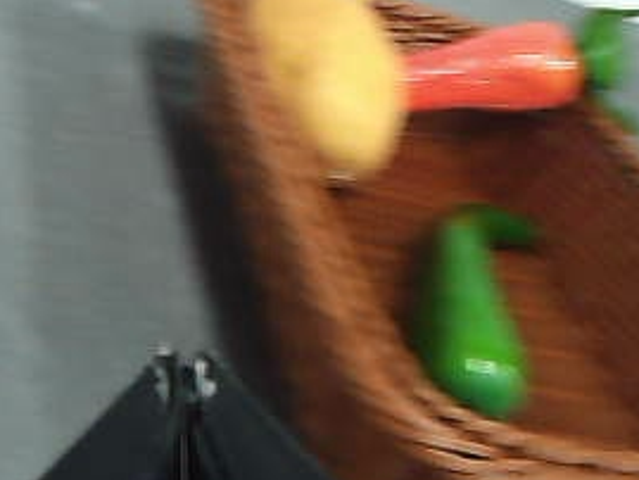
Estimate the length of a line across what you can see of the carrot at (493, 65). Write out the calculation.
Real span ≈ 3.6 cm
Endpoints: (490, 29), (498, 109)
Span in the image = sqrt((498 - 490)^2 + (109 - 29)^2) = 80 px
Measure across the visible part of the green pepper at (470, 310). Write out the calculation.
Real span ≈ 2.9 cm
Endpoints: (417, 308), (510, 312)
Span in the image = sqrt((510 - 417)^2 + (312 - 308)^2) = 93 px
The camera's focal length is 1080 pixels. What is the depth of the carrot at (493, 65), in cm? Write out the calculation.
Distance from the camera = focal length * real span / span in the image = 1080 * 3.6 / 80 = 48.6 cm
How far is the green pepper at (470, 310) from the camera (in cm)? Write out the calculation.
Distance from the camera = focal length * real span / span in the image = 1080 * 2.9 / 93 = 33.7 cm
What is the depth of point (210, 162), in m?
0.440
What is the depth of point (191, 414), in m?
0.112
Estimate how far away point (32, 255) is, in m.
0.349
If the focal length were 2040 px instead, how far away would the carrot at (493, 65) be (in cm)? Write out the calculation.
Distance from the camera = focal length * real span / span in the image = 2040 * 3.6 / 80 = 91.8 cm
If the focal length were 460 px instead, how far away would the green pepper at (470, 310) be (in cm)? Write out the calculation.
Distance from the camera = focal length * real span / span in the image = 460 * 2.9 / 93 = 14.3 cm
